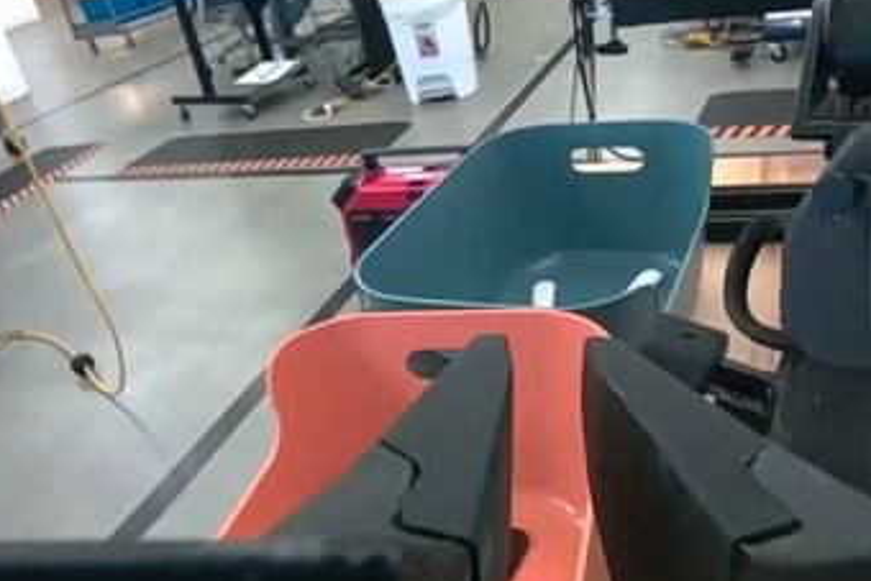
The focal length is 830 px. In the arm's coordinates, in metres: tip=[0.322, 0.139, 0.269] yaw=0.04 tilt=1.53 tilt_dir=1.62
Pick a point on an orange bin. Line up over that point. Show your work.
Orange bin: pixel (347, 385)
Where the gripper would land: below the image
Gap right in the image ≈ -0.115 m
Gap up in the image ≈ 0.296 m
Image right, in the arm's axes = (cos(yaw), sin(yaw)) = (cos(0.04), sin(0.04)) = (0.999, 0.040)
Image up, in the arm's axes = (-sin(yaw), cos(yaw)) = (-0.040, 0.999)
Move = gap right × image right + gap up × image up = -0.115 × (0.999, 0.040) + 0.296 × (-0.040, 0.999) = (-0.127, 0.291) m
New position = tip + move = (0.322, 0.139) + (-0.127, 0.291) = (0.195, 0.430) m
Length of the move = √((-0.127)² + 0.291²) = 0.318 m
Lined up before the move (within 0.02 m)? 0.318 ≥ 0.02, so no
